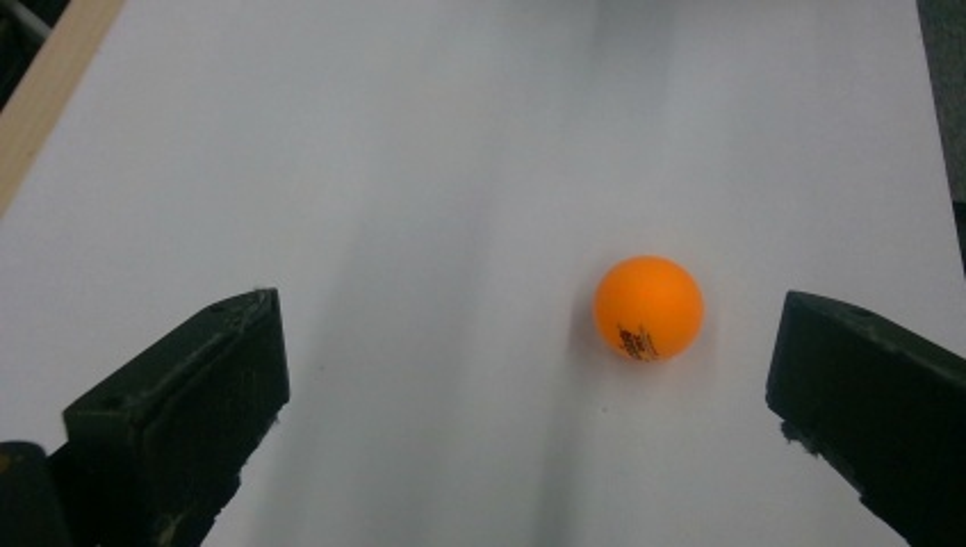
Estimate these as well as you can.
- I'm about to grab the ball. How wide is it?
- about 39 mm
